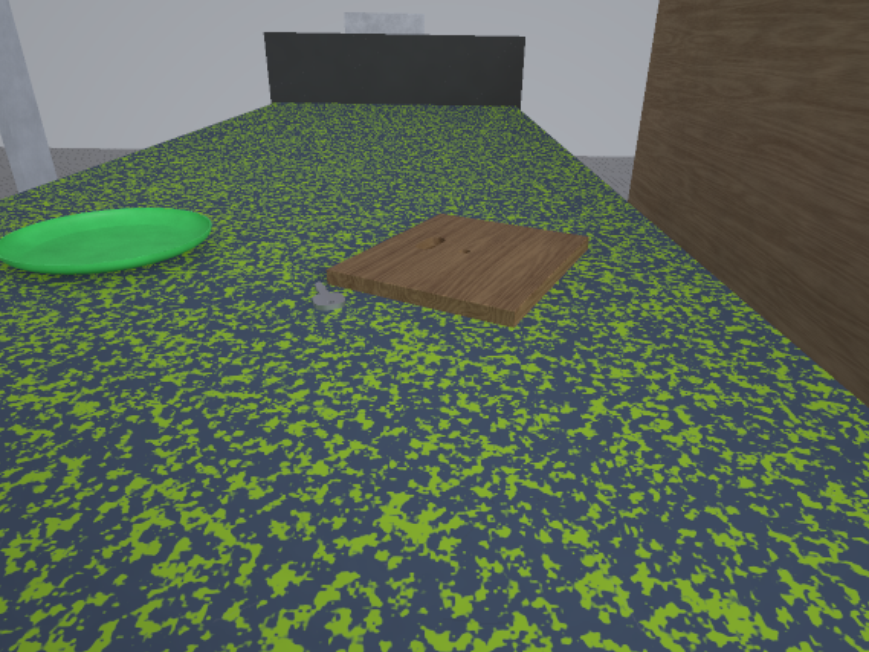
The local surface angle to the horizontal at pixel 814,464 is 0°.
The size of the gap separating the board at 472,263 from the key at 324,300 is 0.2 inches.
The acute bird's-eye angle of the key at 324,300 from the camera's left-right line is 68°.
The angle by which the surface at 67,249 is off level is 0°.
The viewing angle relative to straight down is 64°.
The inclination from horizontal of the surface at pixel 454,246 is 1°.
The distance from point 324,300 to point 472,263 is 4.1 inches.
